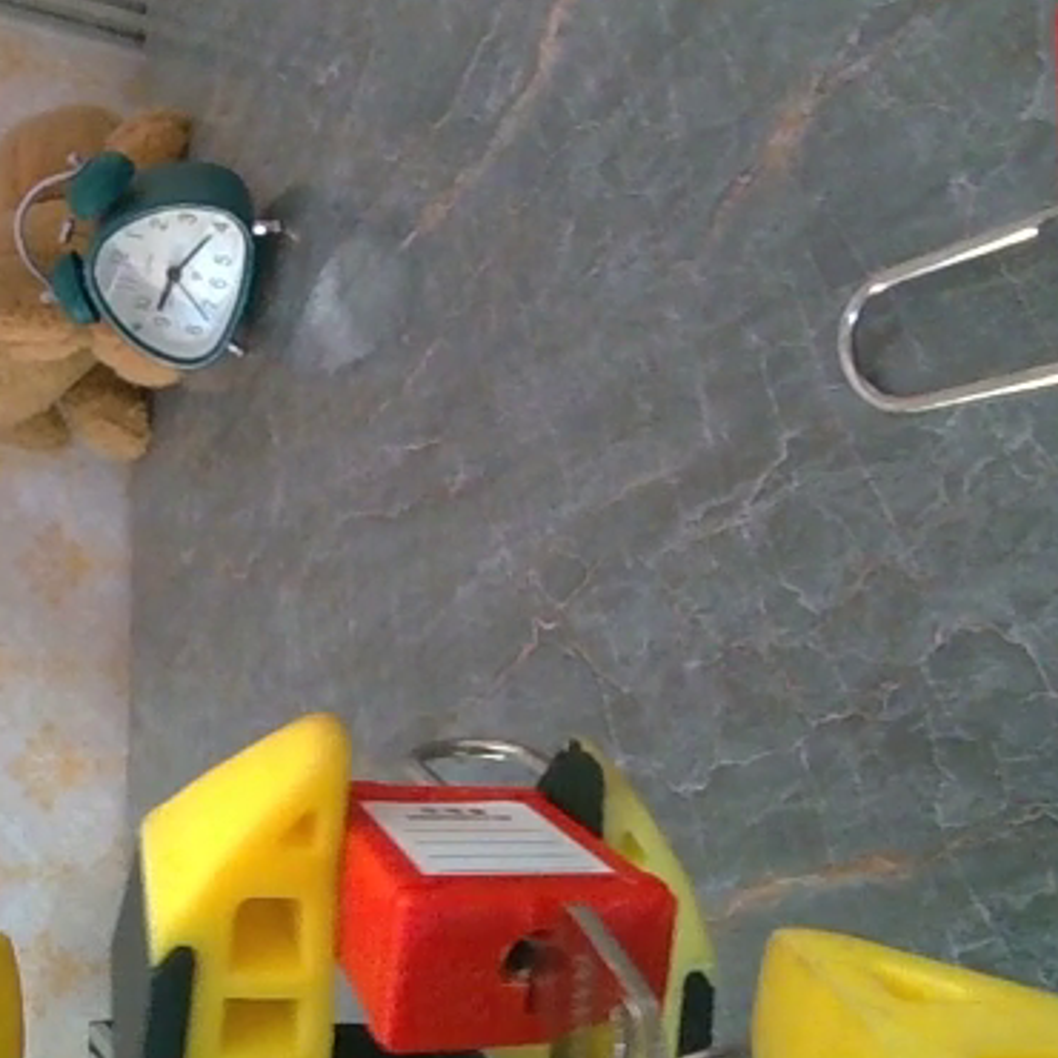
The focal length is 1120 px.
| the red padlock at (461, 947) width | 4cm |
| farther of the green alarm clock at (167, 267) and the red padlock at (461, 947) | The green alarm clock |
